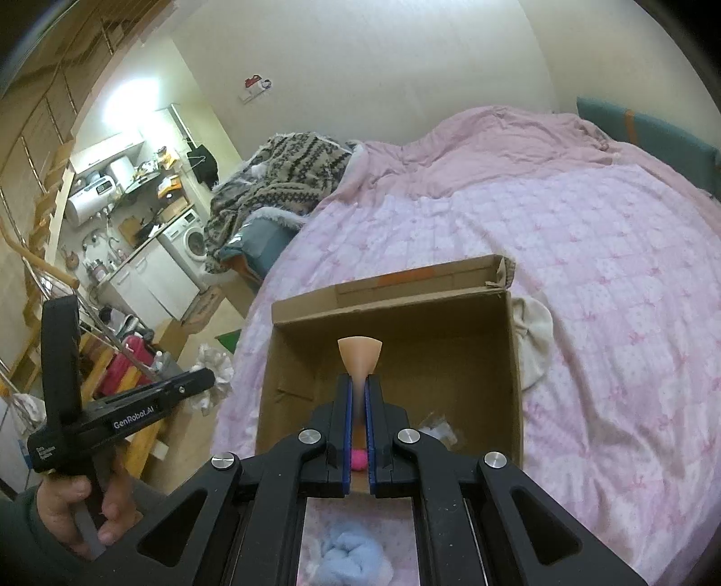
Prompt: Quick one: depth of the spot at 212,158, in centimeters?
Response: 260.5 centimeters

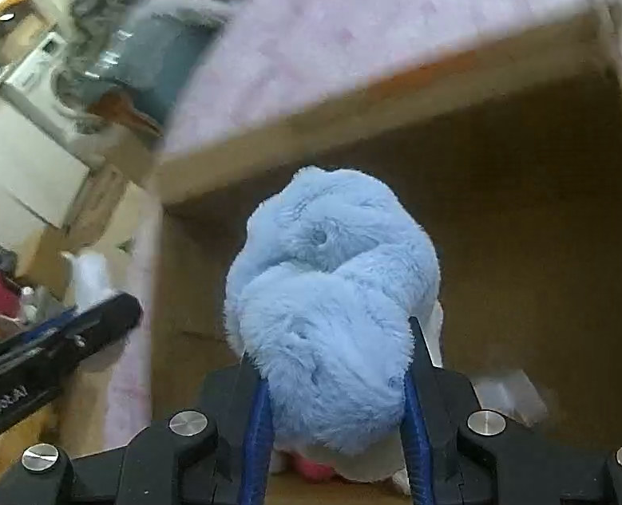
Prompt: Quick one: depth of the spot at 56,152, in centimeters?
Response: 260.6 centimeters

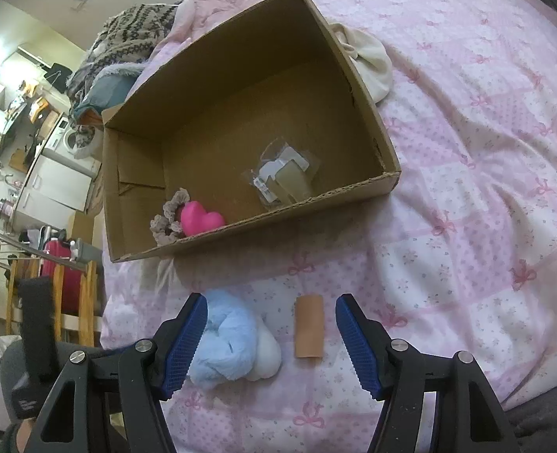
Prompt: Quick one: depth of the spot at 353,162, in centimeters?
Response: 21.2 centimeters

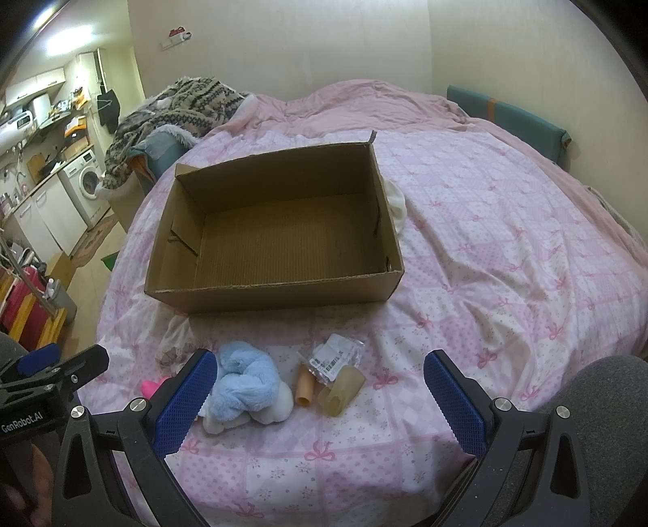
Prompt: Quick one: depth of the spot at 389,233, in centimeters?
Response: 25.0 centimeters

